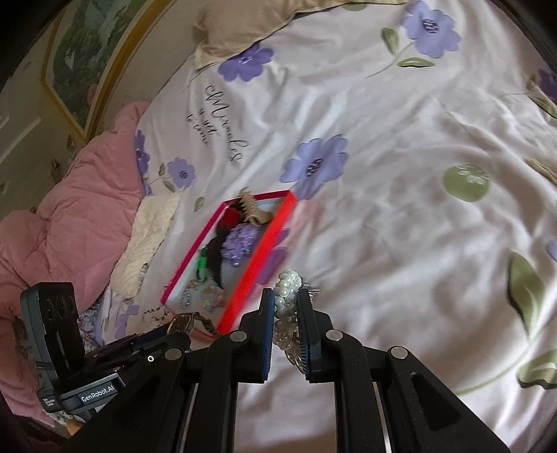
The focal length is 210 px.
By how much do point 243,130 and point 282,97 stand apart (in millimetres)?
143

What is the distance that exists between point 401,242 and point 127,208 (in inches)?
37.19

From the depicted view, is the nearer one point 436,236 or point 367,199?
point 436,236

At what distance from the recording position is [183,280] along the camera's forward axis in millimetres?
433

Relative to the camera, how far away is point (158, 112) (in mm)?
580

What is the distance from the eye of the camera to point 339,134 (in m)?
0.401

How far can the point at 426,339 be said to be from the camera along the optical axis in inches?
5.19

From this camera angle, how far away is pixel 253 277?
0.319 metres

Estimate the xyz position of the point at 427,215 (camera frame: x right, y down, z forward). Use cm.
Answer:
(16.6, -2.7, 20.6)

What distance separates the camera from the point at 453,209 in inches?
7.27

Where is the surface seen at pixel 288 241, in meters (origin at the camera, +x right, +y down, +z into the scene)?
(0.009, 0.003, 0.339)

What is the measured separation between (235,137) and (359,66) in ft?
1.269

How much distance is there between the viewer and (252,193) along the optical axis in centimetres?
49.0

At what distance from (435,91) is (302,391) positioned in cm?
56.1

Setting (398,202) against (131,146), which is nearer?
(398,202)

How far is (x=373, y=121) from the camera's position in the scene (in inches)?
14.21

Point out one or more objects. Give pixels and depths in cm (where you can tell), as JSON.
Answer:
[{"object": "pink quilt", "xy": [70, 216]}, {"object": "pearl bracelet", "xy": [287, 289]}, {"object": "cream pillow", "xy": [146, 237], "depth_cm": 69.1}]

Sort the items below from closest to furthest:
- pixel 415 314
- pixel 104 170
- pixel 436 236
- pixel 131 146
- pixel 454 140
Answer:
1. pixel 415 314
2. pixel 436 236
3. pixel 454 140
4. pixel 104 170
5. pixel 131 146
